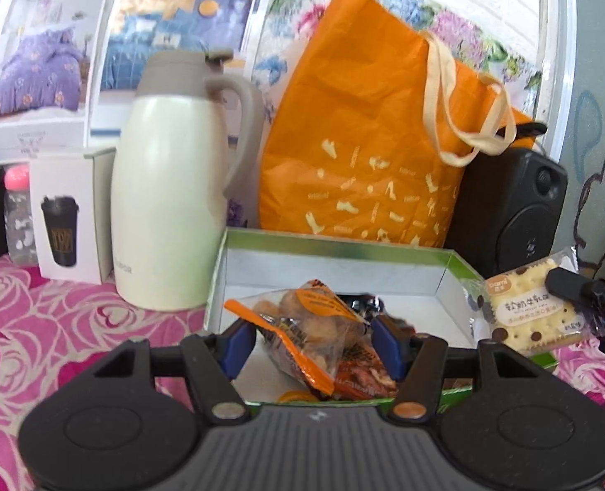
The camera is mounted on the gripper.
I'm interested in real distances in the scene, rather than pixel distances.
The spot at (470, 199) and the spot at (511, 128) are 12.3 cm apart.
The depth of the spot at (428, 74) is 28.3 cm.
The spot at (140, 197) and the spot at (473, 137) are 34.7 cm apart.
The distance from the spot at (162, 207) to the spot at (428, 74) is 30.8 cm.
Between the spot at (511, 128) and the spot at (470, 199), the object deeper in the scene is the spot at (470, 199).
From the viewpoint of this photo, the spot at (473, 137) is 28.7 cm away.
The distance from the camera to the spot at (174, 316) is 27.8 cm.
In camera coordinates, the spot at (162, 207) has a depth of 26.1 cm.
